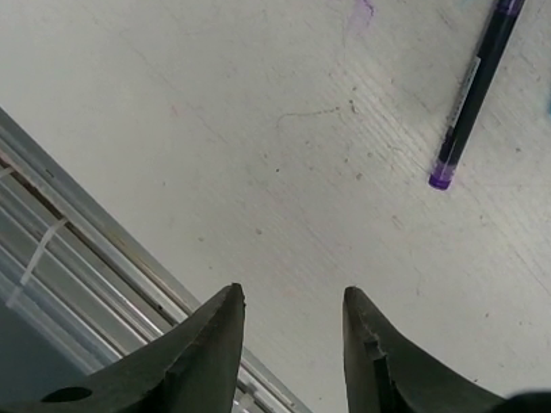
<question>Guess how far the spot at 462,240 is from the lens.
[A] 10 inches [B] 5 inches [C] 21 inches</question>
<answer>[A]</answer>
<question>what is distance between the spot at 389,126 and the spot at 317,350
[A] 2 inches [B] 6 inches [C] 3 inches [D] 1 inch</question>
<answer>[B]</answer>
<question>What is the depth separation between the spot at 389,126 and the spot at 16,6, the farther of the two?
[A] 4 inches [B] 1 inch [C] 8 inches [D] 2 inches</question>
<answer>[D]</answer>
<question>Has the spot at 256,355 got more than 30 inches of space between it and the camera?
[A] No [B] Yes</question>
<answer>[A]</answer>
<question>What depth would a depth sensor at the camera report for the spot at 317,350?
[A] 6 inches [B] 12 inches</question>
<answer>[B]</answer>
